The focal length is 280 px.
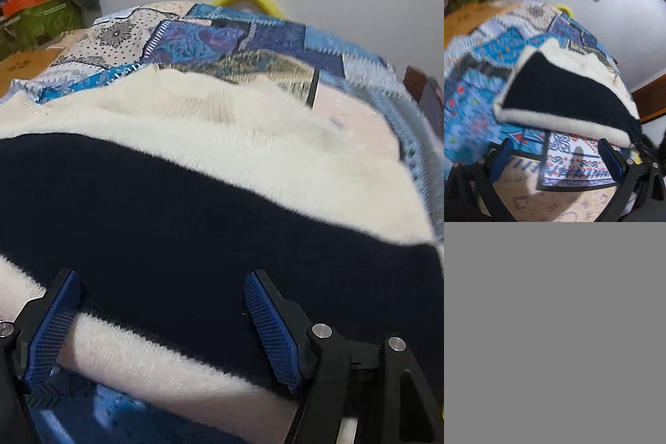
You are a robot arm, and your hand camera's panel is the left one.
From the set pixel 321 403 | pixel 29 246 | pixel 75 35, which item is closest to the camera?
pixel 321 403

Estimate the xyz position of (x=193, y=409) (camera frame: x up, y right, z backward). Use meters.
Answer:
(-0.068, -0.006, -0.085)

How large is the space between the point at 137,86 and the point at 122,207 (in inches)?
6.34

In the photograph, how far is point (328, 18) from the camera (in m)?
1.032

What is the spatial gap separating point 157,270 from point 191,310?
2.3 centimetres

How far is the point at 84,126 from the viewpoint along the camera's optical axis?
0.613 ft

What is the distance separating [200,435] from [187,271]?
0.239 ft

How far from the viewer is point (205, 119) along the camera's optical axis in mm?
209

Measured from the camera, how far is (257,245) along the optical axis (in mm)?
132

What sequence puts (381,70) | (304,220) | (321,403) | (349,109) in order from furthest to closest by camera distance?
(381,70), (349,109), (304,220), (321,403)

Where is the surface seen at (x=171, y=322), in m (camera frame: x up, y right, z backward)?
(-0.038, -0.018, -0.100)

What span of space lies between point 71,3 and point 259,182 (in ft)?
5.730

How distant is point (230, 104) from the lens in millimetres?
210

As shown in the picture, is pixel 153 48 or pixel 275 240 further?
pixel 153 48

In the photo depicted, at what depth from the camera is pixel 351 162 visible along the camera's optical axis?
7.34 inches

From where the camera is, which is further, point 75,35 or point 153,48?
point 75,35

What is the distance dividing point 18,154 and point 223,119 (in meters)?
0.156

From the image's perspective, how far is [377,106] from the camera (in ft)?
1.001

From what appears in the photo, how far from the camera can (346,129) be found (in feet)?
0.733

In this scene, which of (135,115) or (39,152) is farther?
(135,115)

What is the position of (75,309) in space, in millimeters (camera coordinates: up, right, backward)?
(-35, -55, -94)

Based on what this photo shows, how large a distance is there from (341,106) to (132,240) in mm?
252

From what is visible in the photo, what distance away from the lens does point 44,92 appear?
0.404m
